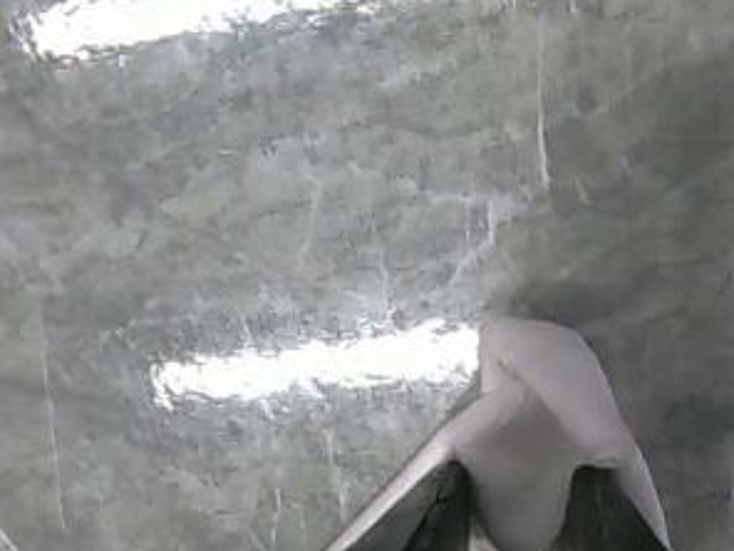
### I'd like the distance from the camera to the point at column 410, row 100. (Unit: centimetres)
13.3 cm

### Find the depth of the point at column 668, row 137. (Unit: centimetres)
12.3 cm

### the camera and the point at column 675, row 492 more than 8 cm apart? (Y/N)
Y

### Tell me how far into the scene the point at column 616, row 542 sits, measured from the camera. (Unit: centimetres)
10.3 cm

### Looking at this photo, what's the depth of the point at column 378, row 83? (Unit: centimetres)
13.4 cm

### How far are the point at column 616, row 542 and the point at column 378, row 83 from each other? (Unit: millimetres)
68 mm

